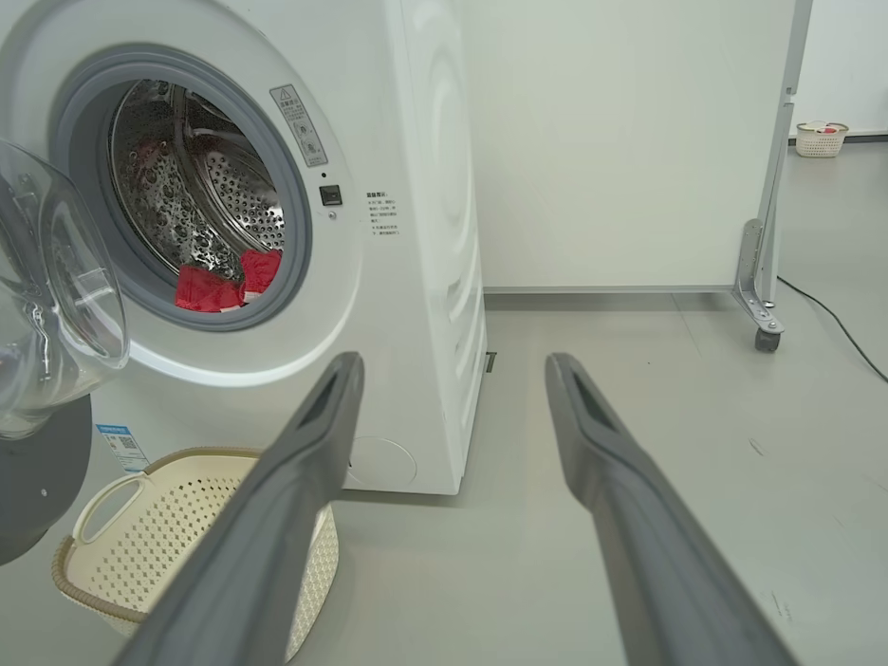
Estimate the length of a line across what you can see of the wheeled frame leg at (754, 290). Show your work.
True span ≈ 24.9 cm
Endpoints: (743, 235), (766, 351)
Span in the image = √((766 − 743)² + (351 − 235)²) = 118 px
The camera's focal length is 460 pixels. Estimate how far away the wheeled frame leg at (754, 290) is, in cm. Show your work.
Distance = focal length × true span / span in the image = 460 × 24.9 / 118 = 97.1 cm
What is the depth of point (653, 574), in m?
0.064
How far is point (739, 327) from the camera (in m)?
1.008
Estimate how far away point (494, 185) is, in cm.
101.3
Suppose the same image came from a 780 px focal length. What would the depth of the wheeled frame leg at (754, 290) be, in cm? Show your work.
Distance = focal length × true span / span in the image = 780 × 24.9 / 118 = 164.6 cm
